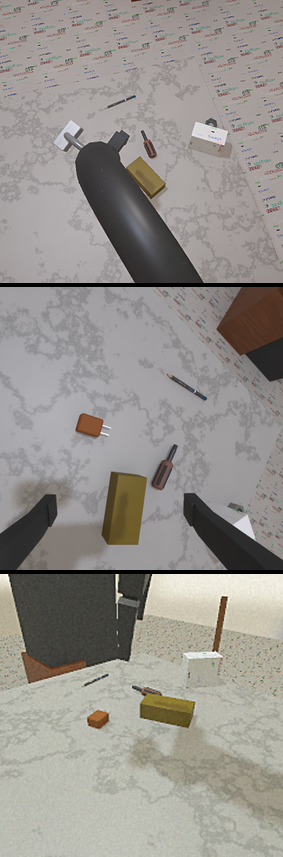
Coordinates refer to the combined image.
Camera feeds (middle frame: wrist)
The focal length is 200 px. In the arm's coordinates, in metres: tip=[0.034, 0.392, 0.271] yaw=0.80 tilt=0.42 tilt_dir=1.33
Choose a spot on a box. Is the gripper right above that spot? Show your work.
Box: pixel (124, 509)
Where the gripper would land: (78, 471)
Error right in the image ≈ 0.065 m
Error up in the image ≈ -0.058 m
Image right, in the arm's axes = (cos(yaw), sin(yaw)) = (cos(0.80), sin(0.80)) = (0.697, 0.717)
Image up, in the arm's axes = (-sin(yaw), cos(yaw)) = (-0.717, 0.697)
Move = error right · image right + error up · image up = 0.065 · (0.697, 0.717) + (-0.058) · (-0.717, 0.697) = (0.087, 0.006) m
Target = tip + move = (0.034, 0.392) + (0.087, 0.006) = (0.121, 0.398) m
Length of the move = √(0.087² + 0.006²) = 0.087 m
Lined up (within 0.02 m)? 0.087 ≥ 0.02, so no
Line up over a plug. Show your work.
Plug: pixel (90, 425)
Where the gripper would land: (78, 471)
Error right in the image ≈ 0.015 m
Error up in the image ≈ 0.075 m
Image right, in the arm's axes = (cos(yaw), sin(yaw)) = (cos(0.80), sin(0.80)) = (0.697, 0.717)
Image up, in the arm's axes = (-sin(yaw), cos(yaw)) = (-0.717, 0.697)
Move = error right · image right + error up · image up = 0.015 · (0.697, 0.717) + 0.075 · (-0.717, 0.697) = (-0.043, 0.063) m
Target = tip + move = (0.034, 0.392) + (-0.043, 0.063) = (-0.009, 0.455) m
Length of the move = √((-0.043)² + 0.063²) = 0.076 m
Lined up to begin with (within 0.02 m)? 0.076 ≥ 0.02, so no
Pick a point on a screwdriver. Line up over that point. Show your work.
Screwdriver: pixel (164, 470)
Where the gripper would land: (78, 471)
Error right in the image ≈ 0.150 m
Error up in the image ≈ -0.006 m
Image right, in the arm's axes = (cos(yaw), sin(yaw)) = (cos(0.80), sin(0.80)) = (0.697, 0.717)
Image up, in the arm's axes = (-sin(yaw), cos(yaw)) = (-0.717, 0.697)
Move = error right · image right + error up · image up = 0.150 · (0.697, 0.717) + (-0.006) · (-0.717, 0.697) = (0.109, 0.103) m
Target = tip + move = (0.034, 0.392) + (0.109, 0.103) = (0.143, 0.495) m
Length of the move = √(0.109² + 0.103²) = 0.150 m
Lined up to begin with (within 0.02 m)? 0.150 ≥ 0.02, so no
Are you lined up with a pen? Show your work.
Pen: pixel (187, 387)
Where the gripper would land: (78, 471)
Error right in the image ≈ 0.221 m
Error up in the image ≈ 0.156 m
Image right, in the arm's axes = (cos(yaw), sin(yaw)) = (cos(0.80), sin(0.80)) = (0.697, 0.717)
Image up, in the arm's axes = (-sin(yaw), cos(yaw)) = (-0.717, 0.697)
Move = error right · image right + error up · image up = 0.221 · (0.697, 0.717) + 0.156 · (-0.717, 0.697) = (0.042, 0.267) m
Target = tip + move = (0.034, 0.392) + (0.042, 0.267) = (0.076, 0.659) m
Length of the move = √(0.042² + 0.267²) = 0.270 m
Lined up (within 0.02 m)? 0.270 ≥ 0.02, so no
